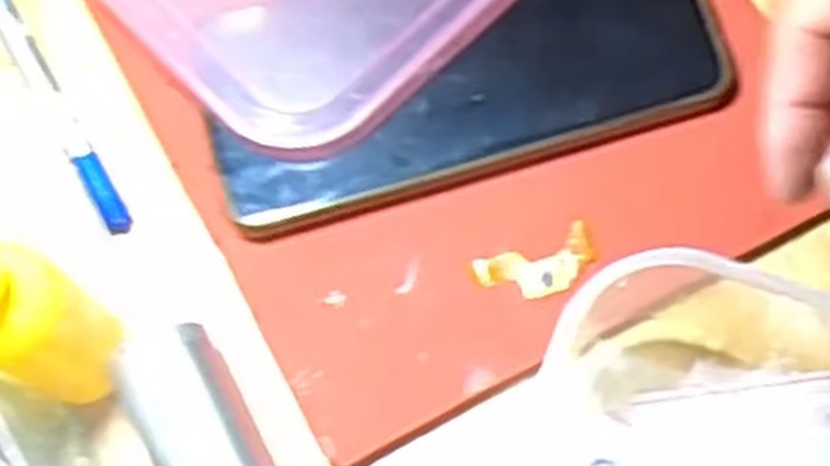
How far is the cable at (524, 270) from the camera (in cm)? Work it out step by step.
Endpoints: (479, 285), (592, 242)
Actual span ≈ 3.8 cm
Span in pixels = √((592 - 479)² + (285 - 242)²) = 121 px
Focal length ≈ 1130 px
Distance from the camera = focal length × actual span / span in pixels = 1130 × 3.8 / 121 = 35.5 cm
